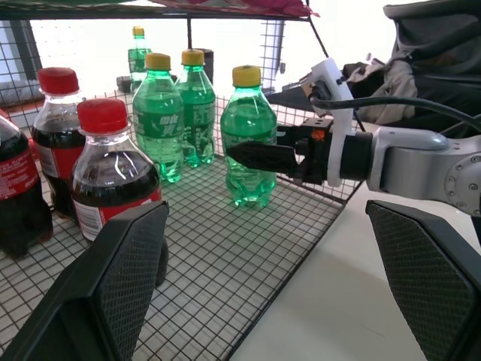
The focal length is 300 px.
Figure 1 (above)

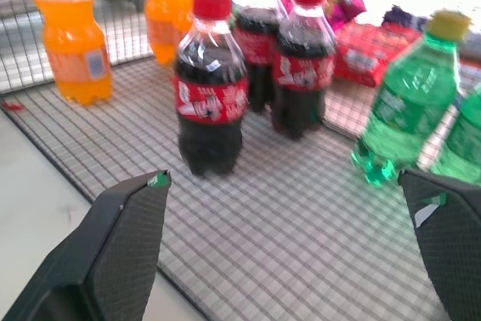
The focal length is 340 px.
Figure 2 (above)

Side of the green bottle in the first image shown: left.
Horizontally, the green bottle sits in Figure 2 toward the right.
